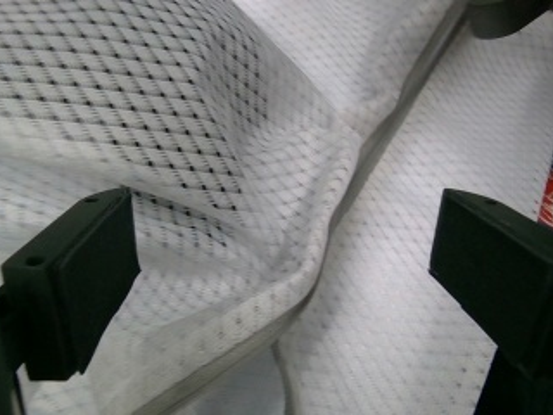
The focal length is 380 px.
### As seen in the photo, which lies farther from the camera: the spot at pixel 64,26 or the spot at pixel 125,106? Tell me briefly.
That's the spot at pixel 125,106.

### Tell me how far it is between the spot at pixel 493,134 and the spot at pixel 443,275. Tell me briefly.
Looks like 14.9 centimeters.

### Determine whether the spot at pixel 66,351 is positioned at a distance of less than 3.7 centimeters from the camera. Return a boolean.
False

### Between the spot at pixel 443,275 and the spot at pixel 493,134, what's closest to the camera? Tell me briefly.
The spot at pixel 443,275 is closest.

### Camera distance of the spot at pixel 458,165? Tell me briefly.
It's about 20.0 centimeters away.

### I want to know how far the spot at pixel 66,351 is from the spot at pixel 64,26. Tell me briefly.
Just about 8.8 centimeters.

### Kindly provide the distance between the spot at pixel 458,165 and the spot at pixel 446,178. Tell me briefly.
~1.2 centimeters

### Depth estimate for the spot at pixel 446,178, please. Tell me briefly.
Roughly 19.6 centimeters from the viewpoint.

